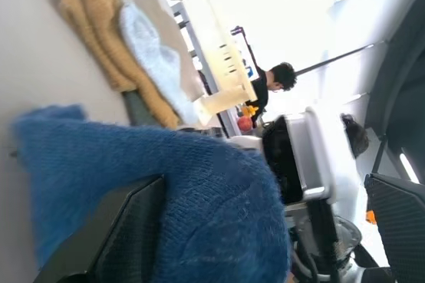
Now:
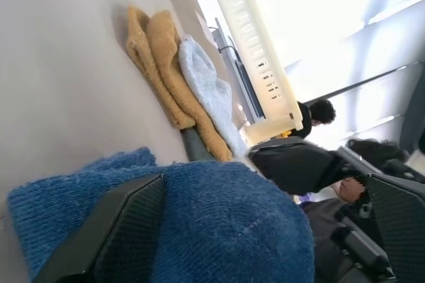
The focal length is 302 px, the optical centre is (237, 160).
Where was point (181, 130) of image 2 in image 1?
[122, 93]
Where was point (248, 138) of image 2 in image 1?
[204, 109]
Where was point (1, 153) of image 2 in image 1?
out of view
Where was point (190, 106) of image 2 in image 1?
[130, 70]
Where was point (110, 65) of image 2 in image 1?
[41, 25]
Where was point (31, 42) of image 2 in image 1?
out of view
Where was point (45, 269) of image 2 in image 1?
on the gripper
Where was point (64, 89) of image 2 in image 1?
out of view
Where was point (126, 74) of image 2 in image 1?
[59, 36]
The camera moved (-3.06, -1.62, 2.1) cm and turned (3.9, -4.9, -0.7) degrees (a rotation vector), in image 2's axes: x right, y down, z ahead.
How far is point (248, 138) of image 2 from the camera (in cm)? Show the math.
Same point in image 1: (204, 109)
Lens distortion: small
With the camera's turn undone = (204, 109) rotated by (-3.9, 4.9, 0.7) degrees = (231, 130)
Parallax in x = 231 - 248 = -17 px
Pixels from centre = 231 - 237 = -6 px
Depth = (focal length * move right - pixels from centre * move ahead) / parallax = (302 * (-3.06) - (-6) * 2.1) / (-17) = (-924.12 - (-12.6)) / (-17) = -911.52 / (-17) = 53.6 cm
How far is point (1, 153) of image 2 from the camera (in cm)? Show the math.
Same point in image 1: out of view, so can't triangulate
Depth ≈ 9.3 cm
